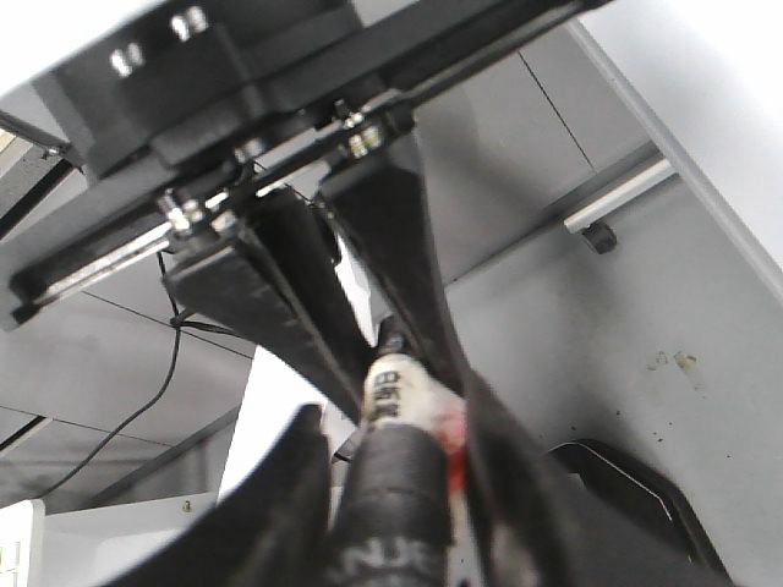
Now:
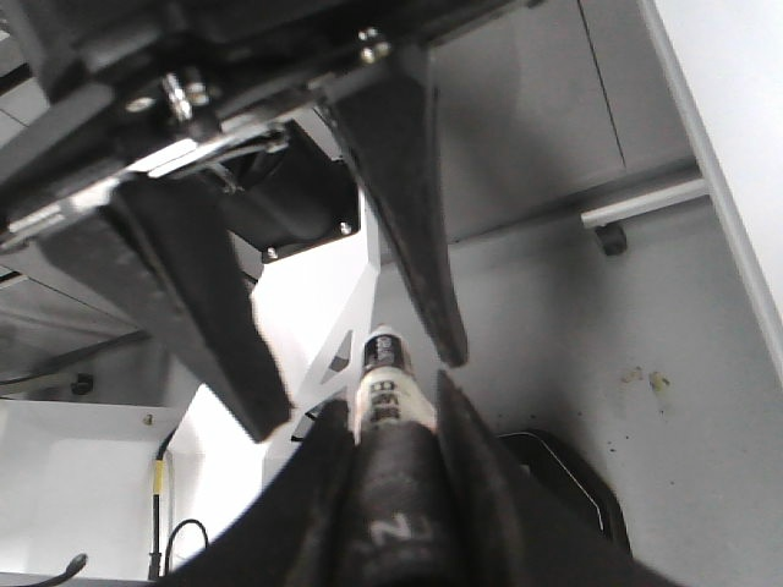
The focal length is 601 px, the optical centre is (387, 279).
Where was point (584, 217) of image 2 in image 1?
[567, 223]
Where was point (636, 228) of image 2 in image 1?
[620, 220]
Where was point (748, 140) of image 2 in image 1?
[667, 86]
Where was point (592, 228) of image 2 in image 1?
[578, 231]
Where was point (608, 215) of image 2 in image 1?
[590, 216]
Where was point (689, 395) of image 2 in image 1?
[718, 365]
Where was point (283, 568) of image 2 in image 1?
on the gripper
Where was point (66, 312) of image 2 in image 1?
[98, 446]
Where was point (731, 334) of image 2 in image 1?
[740, 296]
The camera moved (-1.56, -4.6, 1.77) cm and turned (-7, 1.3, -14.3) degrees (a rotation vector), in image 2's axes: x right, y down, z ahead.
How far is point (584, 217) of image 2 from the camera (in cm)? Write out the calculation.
Match in image 1: (567, 223)
Lens distortion: small
Corrected for the turn = (567, 223) rotated by (7, -1.3, 14.3) degrees = (572, 194)
Shift in y = 194 - 217 = -23 px
Pixels from centre = 194 - 279 = -85 px
Depth = (focal length × move down - pixels from centre × move ahead) / shift = (601 × (-4.6) - (-85) × 1.77) / (-23) = (-2764.6 - (-150.45)) / (-23) = -2614.15 / (-23) = 113.7 cm
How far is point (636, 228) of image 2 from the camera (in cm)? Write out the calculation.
Match in image 1: (620, 220)
Lens distortion: small
Corrected for the turn = (620, 220) rotated by (7, -1.3, 14.3) degrees = (624, 205)
Shift in y = 205 - 228 = -23 px
Pixels from centre = 205 - 279 = -74 px
Depth = (focal length × move down - pixels from centre × move ahead) / shift = (601 × (-4.6) - (-74) × 1.77) / (-23) = (-2764.6 - (-130.98)) / (-23) = -2633.62 / (-23) = 114.5 cm
